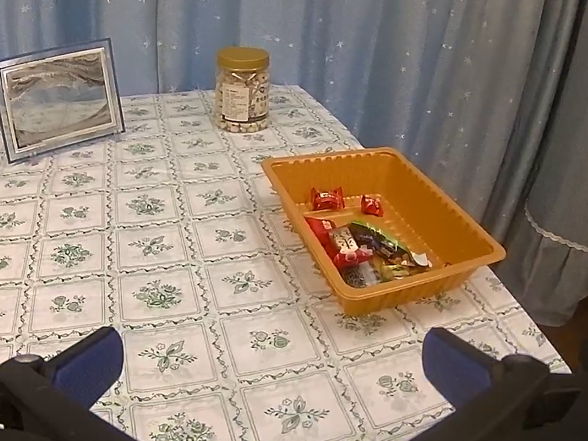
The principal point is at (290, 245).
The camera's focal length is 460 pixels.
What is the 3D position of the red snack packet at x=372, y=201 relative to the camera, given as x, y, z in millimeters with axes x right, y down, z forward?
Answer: 138, -27, 629
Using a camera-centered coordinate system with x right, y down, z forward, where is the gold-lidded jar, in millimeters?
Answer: -52, -263, 764
